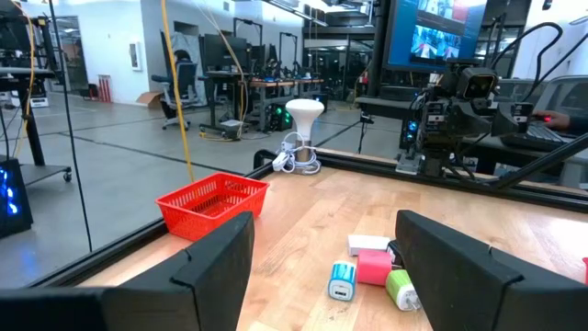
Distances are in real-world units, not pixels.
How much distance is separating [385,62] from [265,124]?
12.427ft

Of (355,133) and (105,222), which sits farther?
(355,133)

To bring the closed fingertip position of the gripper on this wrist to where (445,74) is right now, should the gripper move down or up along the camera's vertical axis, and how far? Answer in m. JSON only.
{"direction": "up", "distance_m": 0.212}

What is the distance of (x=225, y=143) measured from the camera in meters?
4.159

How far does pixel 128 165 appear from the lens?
3169mm

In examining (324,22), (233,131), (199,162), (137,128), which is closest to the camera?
(199,162)

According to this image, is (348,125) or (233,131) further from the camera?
(348,125)

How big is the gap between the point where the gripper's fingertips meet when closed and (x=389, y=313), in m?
0.275

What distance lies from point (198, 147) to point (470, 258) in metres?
4.072

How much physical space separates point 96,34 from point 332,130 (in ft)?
16.406

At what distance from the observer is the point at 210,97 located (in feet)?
14.356

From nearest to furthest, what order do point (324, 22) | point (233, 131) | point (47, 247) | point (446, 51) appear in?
point (446, 51) → point (47, 247) → point (233, 131) → point (324, 22)

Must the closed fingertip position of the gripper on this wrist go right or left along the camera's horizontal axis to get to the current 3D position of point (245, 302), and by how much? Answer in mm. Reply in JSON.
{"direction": "left", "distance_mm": 67}

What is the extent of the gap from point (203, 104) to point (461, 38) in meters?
4.211

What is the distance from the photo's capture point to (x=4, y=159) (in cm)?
178.6

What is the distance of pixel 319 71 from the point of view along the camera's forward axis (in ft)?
18.319

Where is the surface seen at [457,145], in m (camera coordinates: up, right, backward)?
(0.052, 0.365, -0.669)

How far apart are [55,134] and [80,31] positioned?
2.978 m

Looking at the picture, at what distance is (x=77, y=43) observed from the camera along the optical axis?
5837 mm

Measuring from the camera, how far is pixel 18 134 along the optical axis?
8.942ft

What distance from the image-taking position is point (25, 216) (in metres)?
1.895

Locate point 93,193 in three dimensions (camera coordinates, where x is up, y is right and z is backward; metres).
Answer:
(-0.209, -1.707, -2.478)

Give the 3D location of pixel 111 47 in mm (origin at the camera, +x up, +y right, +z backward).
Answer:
(2411, -3675, -5857)

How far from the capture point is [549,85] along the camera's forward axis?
135.6cm

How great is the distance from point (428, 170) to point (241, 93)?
422.3cm

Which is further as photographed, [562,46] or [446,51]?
[562,46]

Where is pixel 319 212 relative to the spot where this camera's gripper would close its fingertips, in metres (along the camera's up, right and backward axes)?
(-0.062, 0.032, -0.436)
